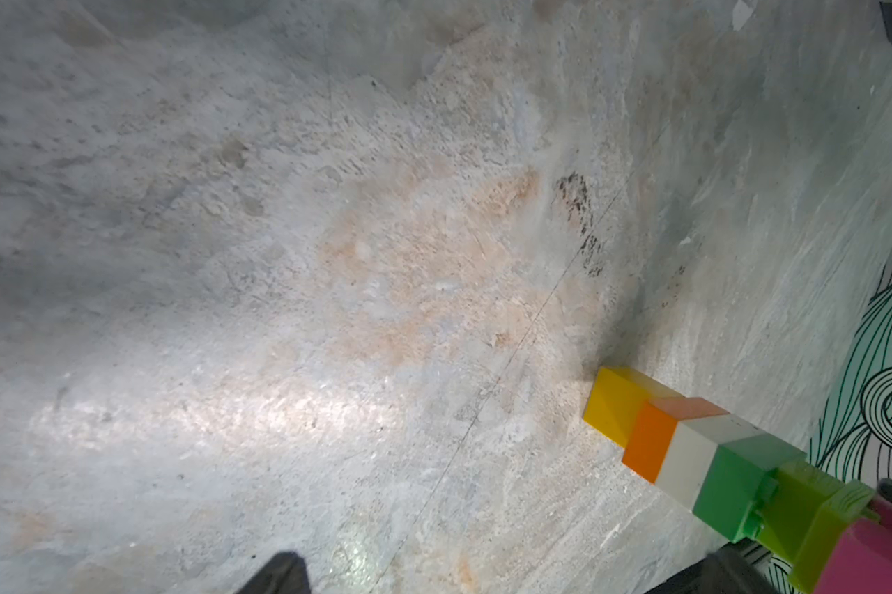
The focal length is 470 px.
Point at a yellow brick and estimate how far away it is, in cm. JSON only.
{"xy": [621, 391], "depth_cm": 25.5}
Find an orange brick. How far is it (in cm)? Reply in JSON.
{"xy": [663, 413], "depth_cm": 22.5}
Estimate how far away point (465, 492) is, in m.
0.22
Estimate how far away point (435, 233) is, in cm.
16.9
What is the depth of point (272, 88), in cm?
12.4
